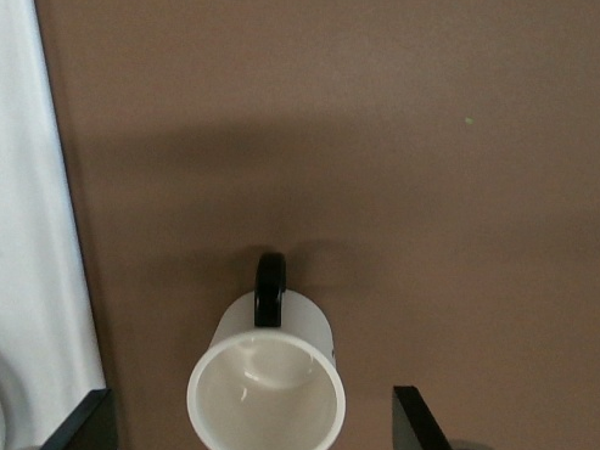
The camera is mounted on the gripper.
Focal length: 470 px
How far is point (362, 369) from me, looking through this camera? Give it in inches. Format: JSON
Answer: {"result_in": 14.1}
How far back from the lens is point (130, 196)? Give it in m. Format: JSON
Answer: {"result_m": 0.335}
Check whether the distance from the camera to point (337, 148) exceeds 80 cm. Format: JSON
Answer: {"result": false}
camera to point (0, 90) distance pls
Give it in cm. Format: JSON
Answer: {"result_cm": 32.1}
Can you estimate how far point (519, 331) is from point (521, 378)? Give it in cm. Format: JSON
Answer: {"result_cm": 3.9}
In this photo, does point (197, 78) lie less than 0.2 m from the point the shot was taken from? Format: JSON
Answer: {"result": false}
